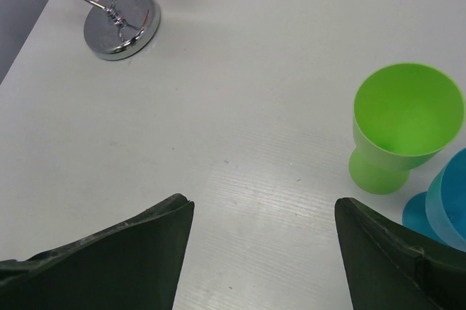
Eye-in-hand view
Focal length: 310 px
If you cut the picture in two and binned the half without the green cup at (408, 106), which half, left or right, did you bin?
left

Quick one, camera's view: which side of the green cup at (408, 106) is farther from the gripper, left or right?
right

